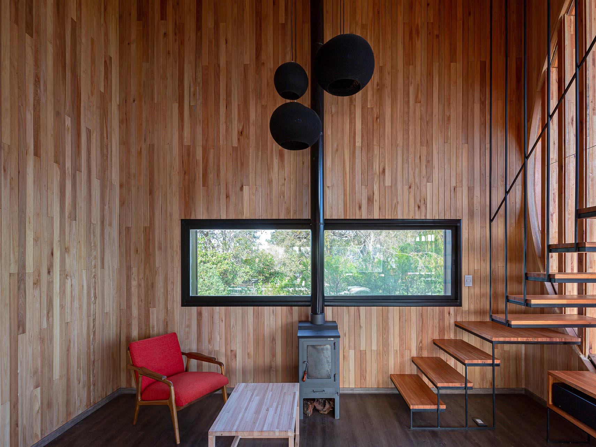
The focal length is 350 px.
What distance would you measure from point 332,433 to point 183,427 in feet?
4.23

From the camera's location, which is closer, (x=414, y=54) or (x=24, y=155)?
(x=24, y=155)

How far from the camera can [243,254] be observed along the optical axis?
3.87 m

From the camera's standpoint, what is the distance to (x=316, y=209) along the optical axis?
354 centimetres

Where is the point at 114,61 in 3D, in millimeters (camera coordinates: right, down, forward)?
(-1958, -1728, 3754)

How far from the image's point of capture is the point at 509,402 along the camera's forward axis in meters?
3.45

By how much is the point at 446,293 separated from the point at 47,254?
3818mm

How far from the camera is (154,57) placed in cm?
384

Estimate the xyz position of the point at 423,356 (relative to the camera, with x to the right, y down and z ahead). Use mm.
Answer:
(1354, 1429, 3694)

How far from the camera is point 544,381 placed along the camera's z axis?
3.41 m

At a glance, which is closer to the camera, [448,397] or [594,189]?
[594,189]

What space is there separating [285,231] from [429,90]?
222cm

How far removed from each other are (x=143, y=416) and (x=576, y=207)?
392 cm

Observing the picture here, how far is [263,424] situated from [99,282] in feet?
7.48

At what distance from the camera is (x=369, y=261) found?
12.5 feet

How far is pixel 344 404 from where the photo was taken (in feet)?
11.3

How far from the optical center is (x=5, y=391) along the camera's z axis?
2463 millimetres

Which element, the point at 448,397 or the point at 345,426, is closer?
the point at 345,426

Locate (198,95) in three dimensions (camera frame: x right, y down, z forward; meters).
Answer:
(-1.10, -1.41, 3.84)

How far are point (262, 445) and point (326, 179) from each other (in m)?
2.54

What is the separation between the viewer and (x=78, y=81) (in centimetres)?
323
